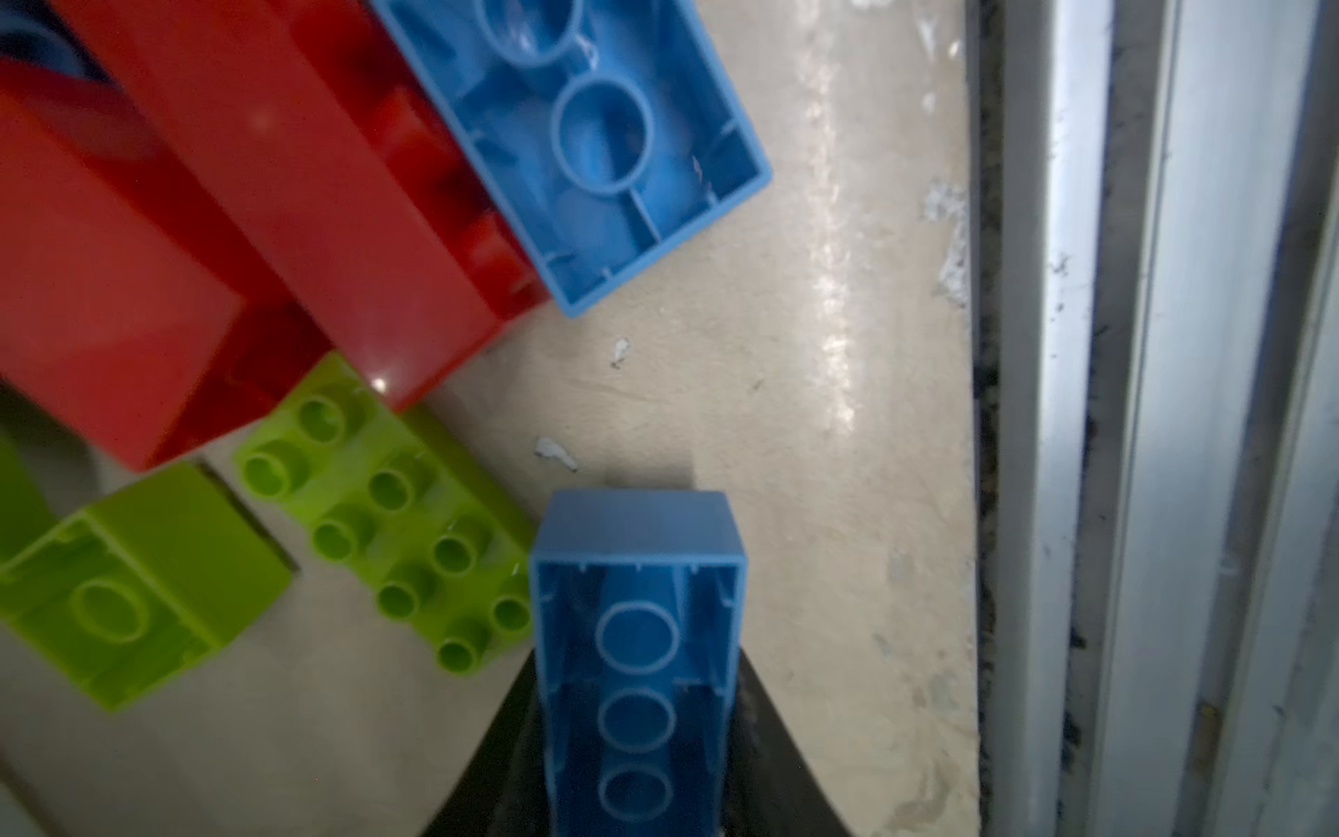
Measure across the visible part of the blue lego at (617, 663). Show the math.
Actual span ≈ 3.1 cm
Edge pixels: (536, 663), (737, 663)
Span in the image = 737 − 536 = 201 px
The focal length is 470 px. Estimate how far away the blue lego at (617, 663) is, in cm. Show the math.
Distance from the camera = focal length × actual span ÷ span in the image = 470 × 3.1 ÷ 201 = 7.2 cm
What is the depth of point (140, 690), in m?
0.089
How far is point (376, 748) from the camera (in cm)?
12.3
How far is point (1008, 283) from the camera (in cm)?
8.6
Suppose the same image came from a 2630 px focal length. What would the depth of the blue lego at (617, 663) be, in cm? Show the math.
Distance from the camera = focal length × actual span ÷ span in the image = 2630 × 3.1 ÷ 201 = 40.6 cm
